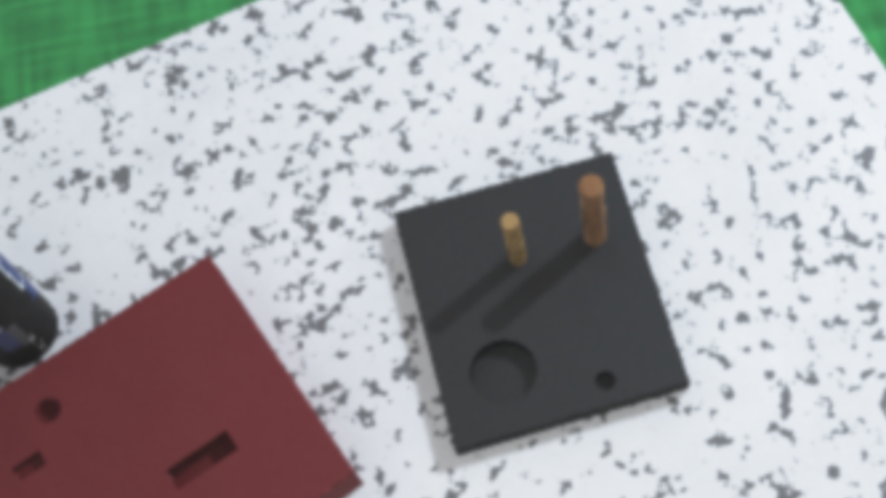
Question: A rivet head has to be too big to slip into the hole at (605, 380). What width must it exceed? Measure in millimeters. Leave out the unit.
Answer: 7

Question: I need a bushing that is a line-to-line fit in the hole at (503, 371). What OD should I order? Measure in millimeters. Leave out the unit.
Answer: 24

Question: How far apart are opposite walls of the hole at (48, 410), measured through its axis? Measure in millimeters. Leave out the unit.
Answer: 9

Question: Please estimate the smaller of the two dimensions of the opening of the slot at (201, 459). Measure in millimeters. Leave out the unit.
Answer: 8

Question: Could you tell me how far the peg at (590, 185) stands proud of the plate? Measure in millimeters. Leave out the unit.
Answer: 42

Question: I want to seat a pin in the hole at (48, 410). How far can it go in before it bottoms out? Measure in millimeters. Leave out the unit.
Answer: 5

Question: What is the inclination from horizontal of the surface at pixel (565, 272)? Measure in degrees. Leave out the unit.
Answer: 0

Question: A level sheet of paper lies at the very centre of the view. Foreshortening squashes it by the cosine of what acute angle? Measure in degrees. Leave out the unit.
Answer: 25

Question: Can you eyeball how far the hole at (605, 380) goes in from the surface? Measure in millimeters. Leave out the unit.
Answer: 4

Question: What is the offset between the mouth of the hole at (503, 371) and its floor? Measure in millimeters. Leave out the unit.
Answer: 6

